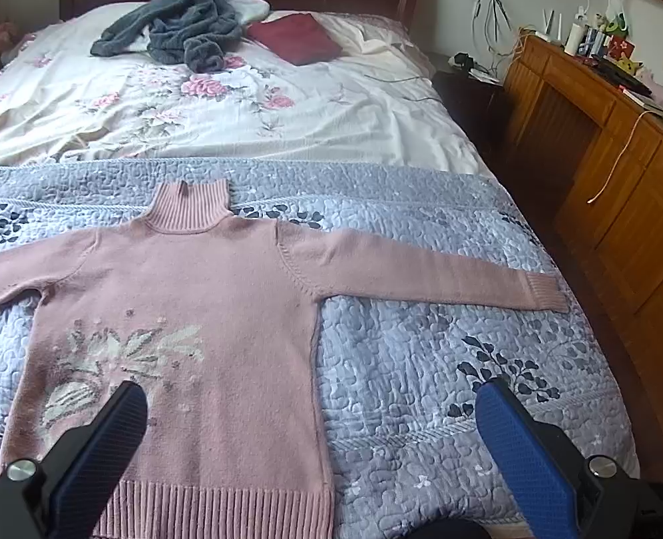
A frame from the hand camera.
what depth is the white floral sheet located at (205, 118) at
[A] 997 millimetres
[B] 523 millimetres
A
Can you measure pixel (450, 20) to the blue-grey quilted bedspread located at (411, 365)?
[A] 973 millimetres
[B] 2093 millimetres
B
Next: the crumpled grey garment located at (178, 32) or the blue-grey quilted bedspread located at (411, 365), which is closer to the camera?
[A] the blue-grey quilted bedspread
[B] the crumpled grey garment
A
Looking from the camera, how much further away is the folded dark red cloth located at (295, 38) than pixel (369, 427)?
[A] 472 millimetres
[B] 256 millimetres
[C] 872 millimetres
C
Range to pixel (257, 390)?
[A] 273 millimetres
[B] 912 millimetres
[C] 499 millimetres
C
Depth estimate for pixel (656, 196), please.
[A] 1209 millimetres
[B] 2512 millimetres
A
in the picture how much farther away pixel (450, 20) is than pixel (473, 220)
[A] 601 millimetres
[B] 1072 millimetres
B
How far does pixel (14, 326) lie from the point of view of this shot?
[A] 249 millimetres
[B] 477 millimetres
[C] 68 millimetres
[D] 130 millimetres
B
